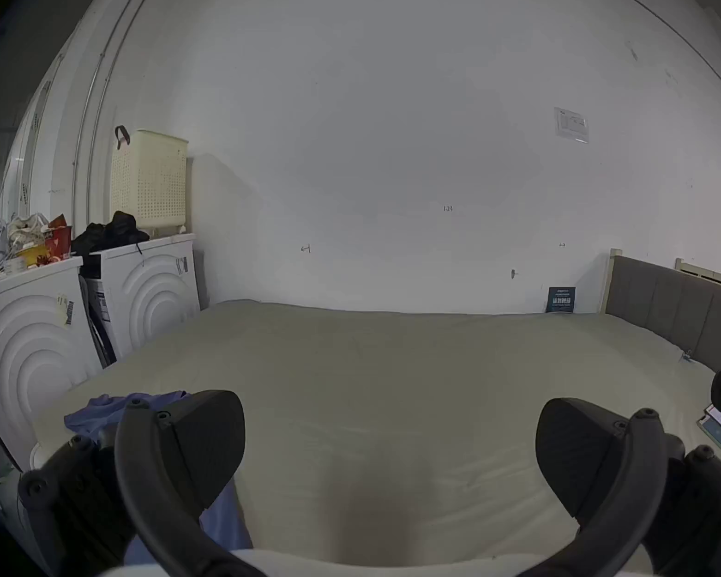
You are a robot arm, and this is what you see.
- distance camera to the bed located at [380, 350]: 806mm
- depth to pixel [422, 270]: 1137mm
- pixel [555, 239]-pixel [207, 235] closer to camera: pixel [555, 239]
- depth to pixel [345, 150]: 1050mm
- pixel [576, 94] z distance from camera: 767mm
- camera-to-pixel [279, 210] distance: 1164mm
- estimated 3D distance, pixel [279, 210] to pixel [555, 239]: 1330mm
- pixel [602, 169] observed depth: 856mm
